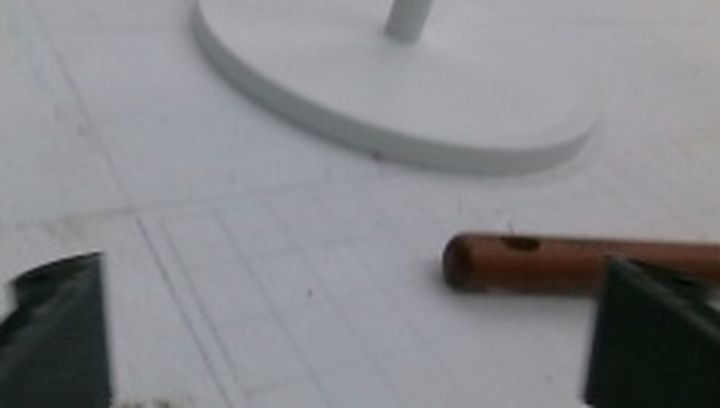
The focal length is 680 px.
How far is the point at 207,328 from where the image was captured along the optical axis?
185mm

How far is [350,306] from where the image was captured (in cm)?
20.8

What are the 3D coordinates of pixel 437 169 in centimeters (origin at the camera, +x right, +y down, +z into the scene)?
(3.1, -1.4, 28.6)

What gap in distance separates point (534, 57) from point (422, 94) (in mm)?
101

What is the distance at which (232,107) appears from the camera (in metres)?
0.282

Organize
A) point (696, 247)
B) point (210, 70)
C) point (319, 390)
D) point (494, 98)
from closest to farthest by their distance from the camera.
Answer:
point (319, 390), point (696, 247), point (210, 70), point (494, 98)

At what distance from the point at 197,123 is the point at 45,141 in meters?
0.059

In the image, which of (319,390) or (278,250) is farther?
(278,250)

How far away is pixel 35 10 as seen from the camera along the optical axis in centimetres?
30.3

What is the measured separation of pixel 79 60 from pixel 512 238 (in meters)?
0.189

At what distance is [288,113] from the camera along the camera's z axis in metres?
0.283

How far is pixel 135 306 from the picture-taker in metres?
0.184

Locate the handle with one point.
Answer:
(603,266)

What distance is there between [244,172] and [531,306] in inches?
4.36

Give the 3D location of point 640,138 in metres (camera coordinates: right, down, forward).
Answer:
(0.140, -0.032, 0.362)

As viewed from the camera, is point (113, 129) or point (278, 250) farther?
point (113, 129)

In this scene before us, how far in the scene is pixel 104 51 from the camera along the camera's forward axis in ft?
0.955

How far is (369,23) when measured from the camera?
362mm
